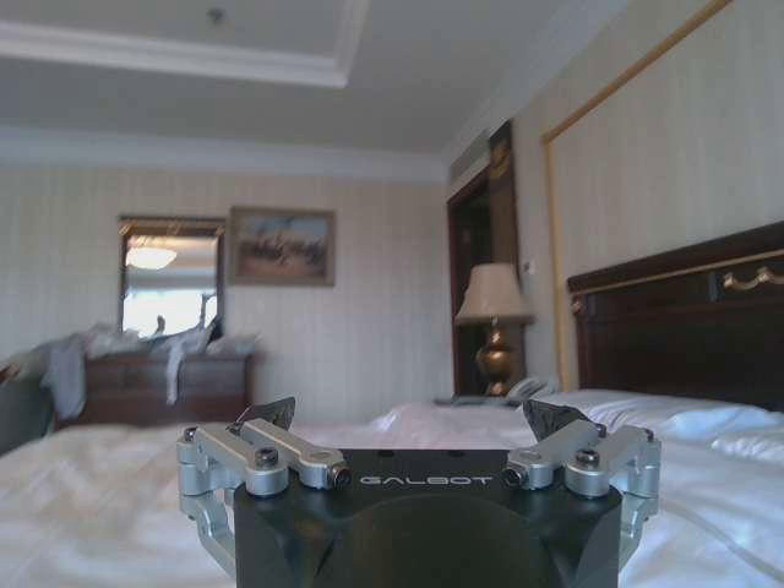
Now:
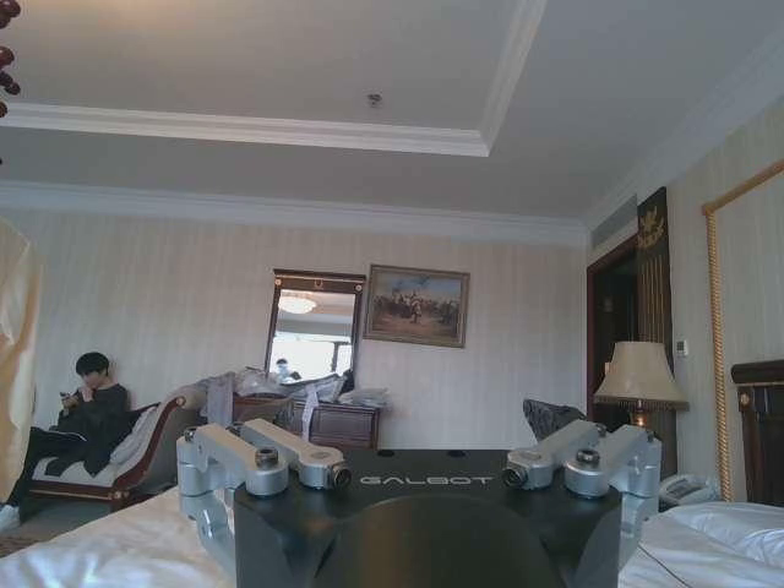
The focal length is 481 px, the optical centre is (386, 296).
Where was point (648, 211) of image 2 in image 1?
[498, 143]
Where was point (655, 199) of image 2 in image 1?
[503, 131]
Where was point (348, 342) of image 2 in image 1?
[212, 289]
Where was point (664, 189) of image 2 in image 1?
[510, 121]
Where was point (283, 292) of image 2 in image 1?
[132, 239]
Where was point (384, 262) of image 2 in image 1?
[244, 203]
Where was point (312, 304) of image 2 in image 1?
[173, 253]
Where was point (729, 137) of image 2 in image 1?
[562, 70]
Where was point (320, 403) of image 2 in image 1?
[186, 356]
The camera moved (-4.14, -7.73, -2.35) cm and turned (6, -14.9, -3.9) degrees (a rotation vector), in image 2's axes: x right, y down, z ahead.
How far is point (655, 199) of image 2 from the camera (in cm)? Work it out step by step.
Match in image 1: (503, 131)
Lens distortion: small
Without the rotation = (503, 131) rotated by (-6, 14.9, 3.9) degrees = (652, 185)
Parallax in y = 185 − 199 = -14 px
Pixels from centre = 185 − 296 = -111 px
Depth = (focal length × move down − pixels from centre × move ahead) ÷ parallax = (481 × (-7.73) − (-111) × (-2.35)) ÷ (-14) = (-3718.13 − 260.85) ÷ (-14) = -3978.98 ÷ (-14) = 284.2 cm
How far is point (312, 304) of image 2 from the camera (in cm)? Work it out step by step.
Match in image 1: (173, 253)
Lens distortion: small
Without the rotation = (173, 253) rotated by (-6, 14.9, 3.9) degrees = (312, 296)
Parallax in y = 296 − 304 = -8 px, too small to triangulate
Depth by eye ≈ 388.4 cm
